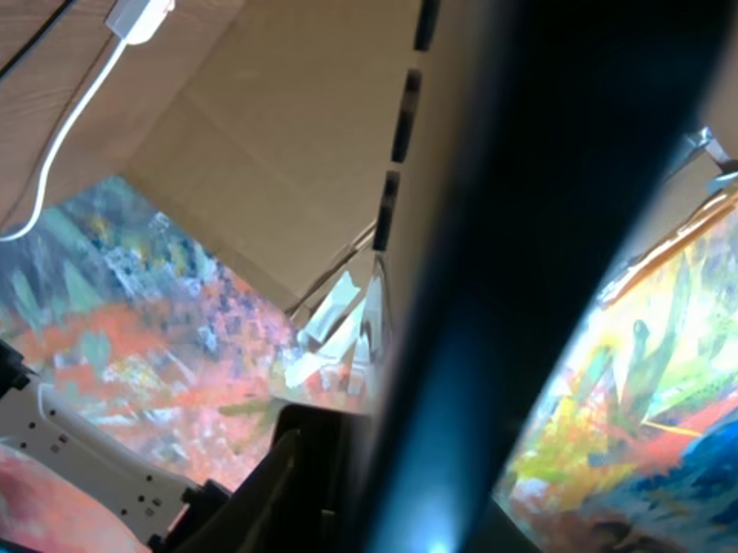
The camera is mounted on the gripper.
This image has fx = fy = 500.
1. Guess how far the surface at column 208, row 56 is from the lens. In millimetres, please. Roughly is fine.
856 mm
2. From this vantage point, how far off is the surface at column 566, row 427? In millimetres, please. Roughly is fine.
1137 mm
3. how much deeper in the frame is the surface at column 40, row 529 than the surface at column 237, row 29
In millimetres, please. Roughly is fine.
691 mm
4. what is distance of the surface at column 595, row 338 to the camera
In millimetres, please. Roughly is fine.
1028 mm
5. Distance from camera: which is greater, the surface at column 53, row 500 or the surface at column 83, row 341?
The surface at column 53, row 500
